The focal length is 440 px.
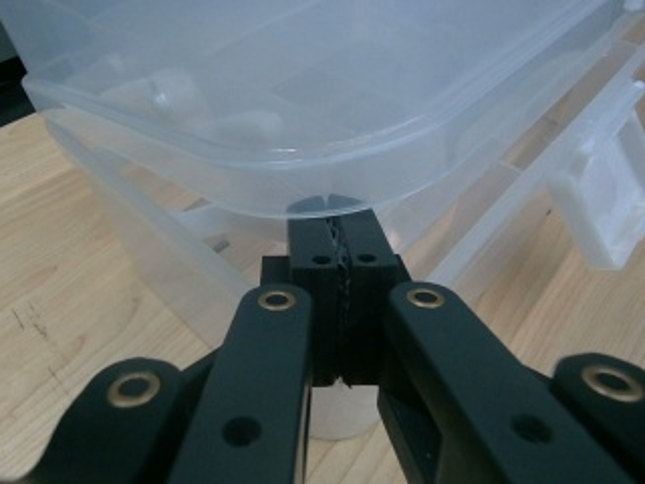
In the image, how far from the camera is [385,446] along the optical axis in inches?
7.50

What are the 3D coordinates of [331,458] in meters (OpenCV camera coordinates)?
(0.004, 0.093, 0.187)

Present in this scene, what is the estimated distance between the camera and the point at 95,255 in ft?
0.860

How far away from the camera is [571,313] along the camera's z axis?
0.239 m

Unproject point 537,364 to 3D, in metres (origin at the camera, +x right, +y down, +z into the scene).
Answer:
(0.104, 0.060, 0.219)

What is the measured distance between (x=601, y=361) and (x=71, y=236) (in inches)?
11.47

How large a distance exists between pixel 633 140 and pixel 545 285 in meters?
0.084

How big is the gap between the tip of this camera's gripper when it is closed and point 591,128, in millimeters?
131

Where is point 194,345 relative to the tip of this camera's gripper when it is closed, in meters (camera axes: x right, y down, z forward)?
(-0.069, 0.051, 0.109)

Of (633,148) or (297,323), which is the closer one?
(297,323)

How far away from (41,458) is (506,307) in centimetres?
23.4

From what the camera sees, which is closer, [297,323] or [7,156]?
[297,323]

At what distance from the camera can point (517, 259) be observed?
0.263 m

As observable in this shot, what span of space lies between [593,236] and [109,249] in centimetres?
25.7

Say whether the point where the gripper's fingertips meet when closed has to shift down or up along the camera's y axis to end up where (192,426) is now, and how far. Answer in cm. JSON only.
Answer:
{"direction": "down", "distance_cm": 2.0}

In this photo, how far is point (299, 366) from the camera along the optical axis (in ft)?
0.202

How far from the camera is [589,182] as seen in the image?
18.3 centimetres

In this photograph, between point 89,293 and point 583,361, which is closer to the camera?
point 583,361

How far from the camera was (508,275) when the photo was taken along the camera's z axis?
25.5cm

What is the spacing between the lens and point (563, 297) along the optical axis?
0.804 feet

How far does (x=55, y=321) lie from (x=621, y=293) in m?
0.310

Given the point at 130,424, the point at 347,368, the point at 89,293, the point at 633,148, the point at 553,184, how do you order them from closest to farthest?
the point at 130,424, the point at 347,368, the point at 553,184, the point at 633,148, the point at 89,293

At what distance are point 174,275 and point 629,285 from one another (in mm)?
245

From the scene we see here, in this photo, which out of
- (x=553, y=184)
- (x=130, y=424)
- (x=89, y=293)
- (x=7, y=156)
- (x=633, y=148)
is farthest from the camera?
(x=7, y=156)

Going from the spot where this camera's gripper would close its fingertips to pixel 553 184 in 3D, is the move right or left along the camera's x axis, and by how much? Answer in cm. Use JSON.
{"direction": "right", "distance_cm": 8.8}

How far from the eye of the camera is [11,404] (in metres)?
0.198

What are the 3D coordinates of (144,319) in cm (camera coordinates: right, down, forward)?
(-9.7, 4.2, 23.1)
